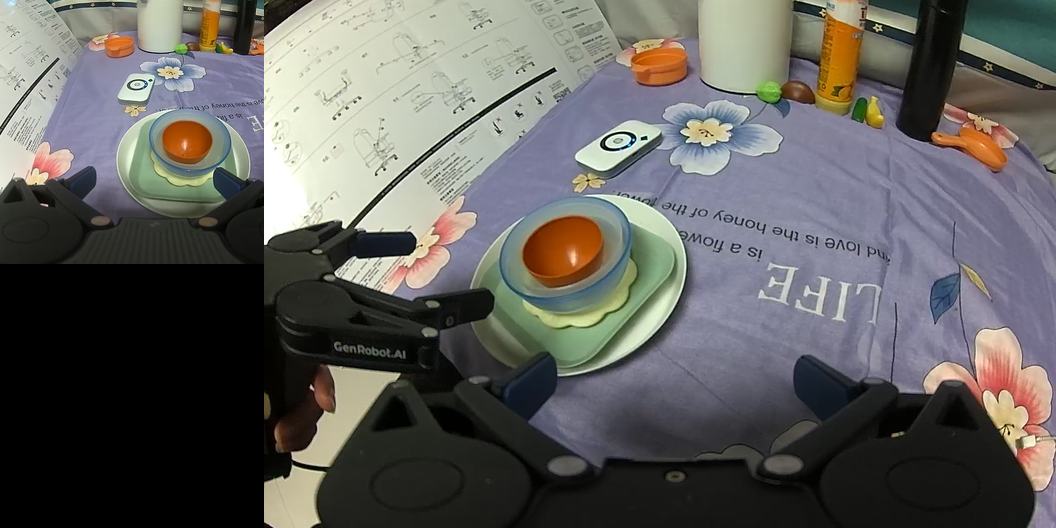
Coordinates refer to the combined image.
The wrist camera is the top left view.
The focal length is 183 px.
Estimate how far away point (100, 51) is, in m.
0.544
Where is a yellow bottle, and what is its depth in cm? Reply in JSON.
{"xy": [210, 20], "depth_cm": 45.9}
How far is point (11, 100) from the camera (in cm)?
29.5
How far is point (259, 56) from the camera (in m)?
0.537
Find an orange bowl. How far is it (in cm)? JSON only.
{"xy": [187, 142], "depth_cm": 24.6}
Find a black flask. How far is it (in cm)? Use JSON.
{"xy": [245, 22], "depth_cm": 47.2}
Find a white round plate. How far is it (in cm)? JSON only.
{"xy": [124, 170], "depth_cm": 23.2}
